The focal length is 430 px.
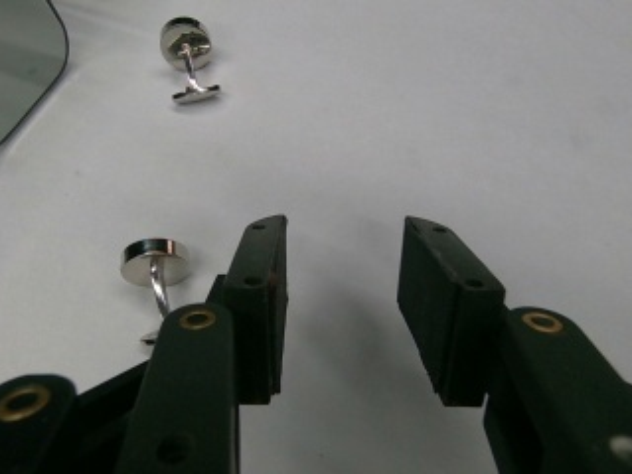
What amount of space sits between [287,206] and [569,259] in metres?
0.086

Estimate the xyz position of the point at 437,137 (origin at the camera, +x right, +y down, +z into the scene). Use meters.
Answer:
(0.041, -0.034, 0.146)

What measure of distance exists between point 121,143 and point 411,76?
0.107 m

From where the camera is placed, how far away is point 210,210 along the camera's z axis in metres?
0.135

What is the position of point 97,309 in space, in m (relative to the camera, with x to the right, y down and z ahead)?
(-0.063, 0.021, 0.121)

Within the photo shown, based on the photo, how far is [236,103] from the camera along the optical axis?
15.4 centimetres

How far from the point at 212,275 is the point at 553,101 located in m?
0.132

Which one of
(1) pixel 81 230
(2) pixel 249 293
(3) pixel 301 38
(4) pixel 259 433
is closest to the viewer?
(2) pixel 249 293

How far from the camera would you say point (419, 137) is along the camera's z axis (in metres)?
0.146

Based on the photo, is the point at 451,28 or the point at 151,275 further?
the point at 451,28

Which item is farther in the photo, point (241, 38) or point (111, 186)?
point (241, 38)

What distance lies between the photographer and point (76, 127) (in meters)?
0.150

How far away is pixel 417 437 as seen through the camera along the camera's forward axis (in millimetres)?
107

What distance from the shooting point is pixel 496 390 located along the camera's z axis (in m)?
0.073

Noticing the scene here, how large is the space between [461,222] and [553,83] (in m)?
0.070

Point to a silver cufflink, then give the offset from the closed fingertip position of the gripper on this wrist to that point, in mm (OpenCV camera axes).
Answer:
(153, 273), offset (-51, 3, 3)

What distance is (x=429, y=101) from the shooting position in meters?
0.153

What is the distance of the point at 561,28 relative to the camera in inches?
6.62
